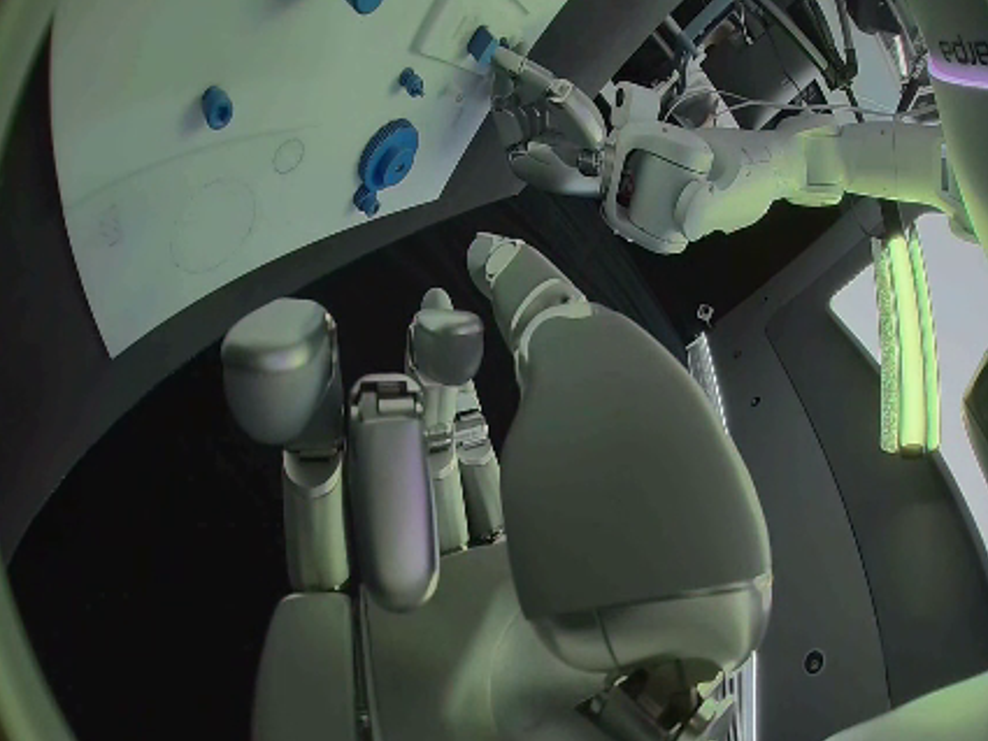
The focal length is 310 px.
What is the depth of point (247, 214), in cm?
16.0
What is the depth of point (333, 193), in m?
0.234
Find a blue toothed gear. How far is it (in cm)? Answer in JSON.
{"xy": [387, 161], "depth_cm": 24.3}
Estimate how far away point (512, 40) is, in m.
0.256
